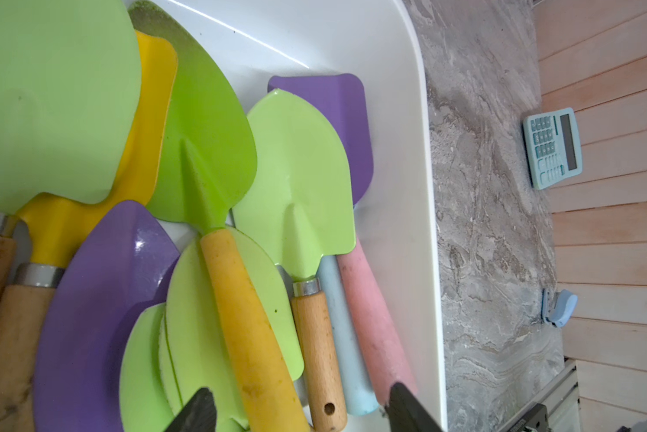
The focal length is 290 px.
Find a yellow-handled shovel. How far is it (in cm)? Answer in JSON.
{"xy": [208, 146], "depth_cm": 15.5}
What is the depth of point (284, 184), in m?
0.17
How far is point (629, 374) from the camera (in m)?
0.53
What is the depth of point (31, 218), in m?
0.12
